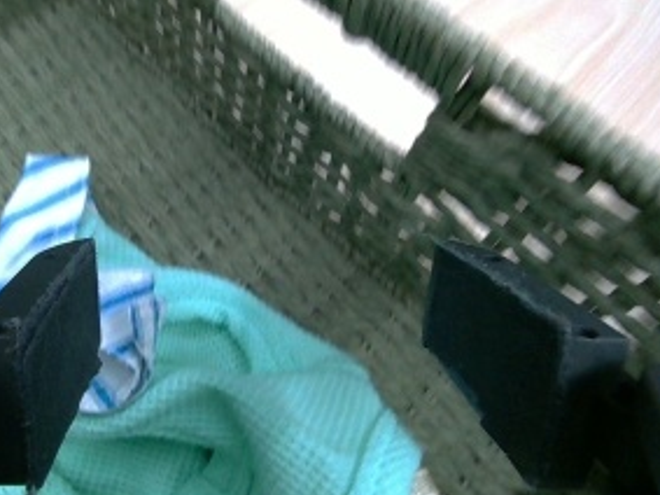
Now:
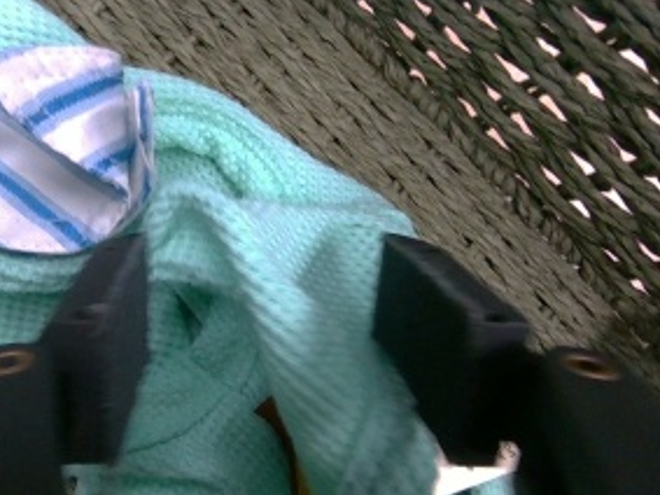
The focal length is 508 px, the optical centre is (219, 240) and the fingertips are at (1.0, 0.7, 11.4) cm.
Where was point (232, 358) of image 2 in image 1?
[233, 482]
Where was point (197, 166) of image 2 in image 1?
[212, 334]
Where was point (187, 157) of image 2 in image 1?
[206, 328]
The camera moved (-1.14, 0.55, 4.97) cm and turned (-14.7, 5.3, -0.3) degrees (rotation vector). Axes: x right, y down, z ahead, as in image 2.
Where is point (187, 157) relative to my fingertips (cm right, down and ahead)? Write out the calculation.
Same point in image 1: (206, 328)
Lens distortion: small
With the camera's turn undone = (206, 328) rotated by (14.7, -5.3, 0.3) degrees = (159, 197)
Shift in y = 197 - 157 = 40 px
Pixels from centre = 197 - 240 = -43 px
Depth = (focal length × move down - pixels from centre × move ahead) / shift = (508 × 0.55 - (-43) × 4.97) / 40 = (279.4 - (-213.71)) / 40 = 493.11 / 40 = 12.3 cm
Right of the camera = (x - centre x) × depth / focal length = (187 - 219) × 12.3 / 508 = -0.8 cm
Down from the camera = (y - centre y) × depth / focal length = (157 - 240) × 12.3 / 508 = -2.0 cm
From the fingertips = (right, down, depth) - fingertips = (-0.8, -2.0, 12.3) - (1.0, 0.7, 11.4) = (-1.8, -2.7, 0.9) cm
Would the fingertips close on that exact spot? no
